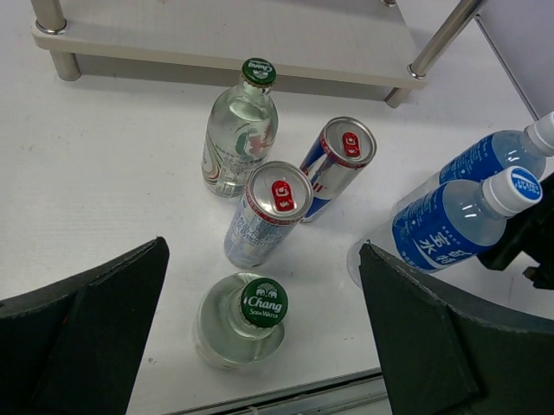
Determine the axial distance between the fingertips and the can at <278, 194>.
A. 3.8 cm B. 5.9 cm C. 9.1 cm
C
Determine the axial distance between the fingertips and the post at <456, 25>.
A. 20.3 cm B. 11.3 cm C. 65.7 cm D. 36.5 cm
D
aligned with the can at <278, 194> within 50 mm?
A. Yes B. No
B
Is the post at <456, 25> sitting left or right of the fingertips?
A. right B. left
A
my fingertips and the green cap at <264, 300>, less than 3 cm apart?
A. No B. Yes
A
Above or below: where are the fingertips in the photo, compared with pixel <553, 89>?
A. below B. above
A
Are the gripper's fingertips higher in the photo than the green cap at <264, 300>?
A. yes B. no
A
